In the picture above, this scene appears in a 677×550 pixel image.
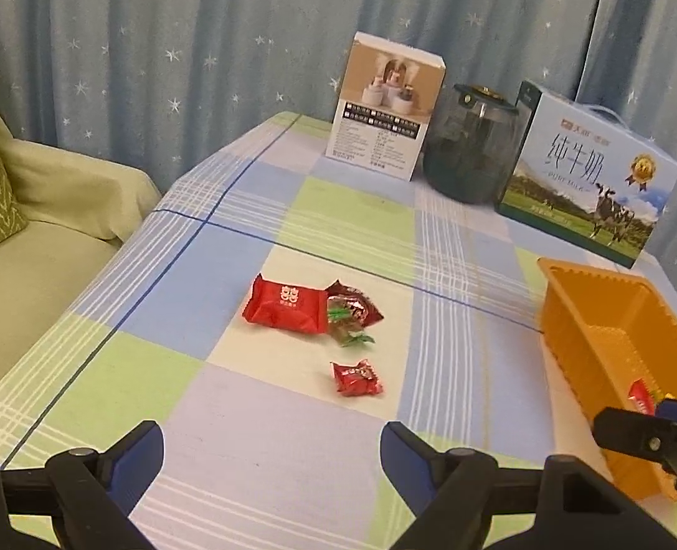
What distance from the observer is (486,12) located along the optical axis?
75.7 centimetres

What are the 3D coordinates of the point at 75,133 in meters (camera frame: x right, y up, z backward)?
(-0.629, 0.364, -0.973)

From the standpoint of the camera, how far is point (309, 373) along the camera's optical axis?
0.34 metres

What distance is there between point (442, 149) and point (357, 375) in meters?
0.44

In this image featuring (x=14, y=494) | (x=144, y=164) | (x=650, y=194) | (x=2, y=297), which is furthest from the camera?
(x=144, y=164)

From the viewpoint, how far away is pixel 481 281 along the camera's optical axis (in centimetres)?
51.2

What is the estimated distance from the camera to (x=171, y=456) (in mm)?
258

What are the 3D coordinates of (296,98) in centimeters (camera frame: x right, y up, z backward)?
(-7.4, 35.0, -87.1)

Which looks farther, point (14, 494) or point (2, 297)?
point (2, 297)

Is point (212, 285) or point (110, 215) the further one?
point (110, 215)

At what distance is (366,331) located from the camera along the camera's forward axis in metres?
0.40

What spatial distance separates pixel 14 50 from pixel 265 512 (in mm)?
1200

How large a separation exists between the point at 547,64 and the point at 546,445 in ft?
2.05

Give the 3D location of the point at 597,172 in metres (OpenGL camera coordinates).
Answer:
(0.397, 0.160, -0.618)

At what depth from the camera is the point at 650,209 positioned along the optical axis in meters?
0.62

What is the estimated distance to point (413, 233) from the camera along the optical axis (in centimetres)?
55.4

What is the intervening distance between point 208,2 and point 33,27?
19.40 inches

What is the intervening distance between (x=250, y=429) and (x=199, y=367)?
0.205 ft

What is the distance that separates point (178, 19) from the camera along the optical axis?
2.577ft

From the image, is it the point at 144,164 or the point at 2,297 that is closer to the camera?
the point at 2,297

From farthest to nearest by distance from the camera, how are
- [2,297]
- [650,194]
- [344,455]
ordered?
[2,297], [650,194], [344,455]

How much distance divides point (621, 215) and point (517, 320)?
347 mm

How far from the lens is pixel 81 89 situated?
2.995ft
